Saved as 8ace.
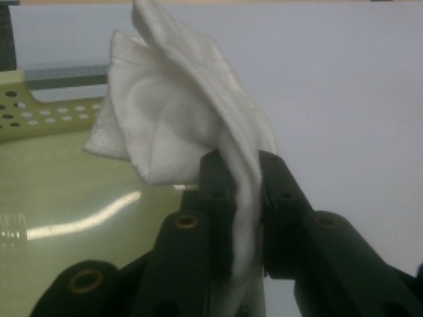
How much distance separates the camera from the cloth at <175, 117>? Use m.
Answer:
0.112 m
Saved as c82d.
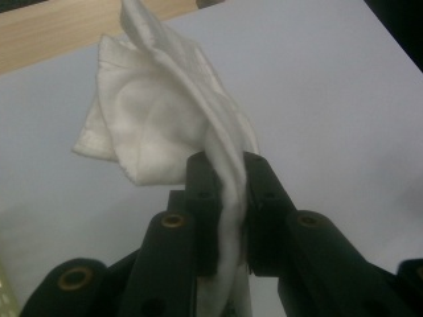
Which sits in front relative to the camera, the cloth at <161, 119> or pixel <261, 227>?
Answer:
Pixel <261, 227>
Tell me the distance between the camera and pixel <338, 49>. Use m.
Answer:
0.456 m
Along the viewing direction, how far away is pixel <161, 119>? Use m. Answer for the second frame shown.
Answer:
0.109 m
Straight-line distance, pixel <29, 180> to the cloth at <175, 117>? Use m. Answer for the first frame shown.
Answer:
0.237 m
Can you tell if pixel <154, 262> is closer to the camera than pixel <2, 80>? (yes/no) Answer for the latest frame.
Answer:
Yes
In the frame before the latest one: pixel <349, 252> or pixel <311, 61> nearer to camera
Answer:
Pixel <349, 252>
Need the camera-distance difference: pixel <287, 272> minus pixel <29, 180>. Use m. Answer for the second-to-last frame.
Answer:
-0.201 m
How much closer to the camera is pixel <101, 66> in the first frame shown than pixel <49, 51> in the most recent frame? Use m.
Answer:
0.113 m
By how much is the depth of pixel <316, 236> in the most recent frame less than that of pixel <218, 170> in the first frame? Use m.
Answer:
0.027 m
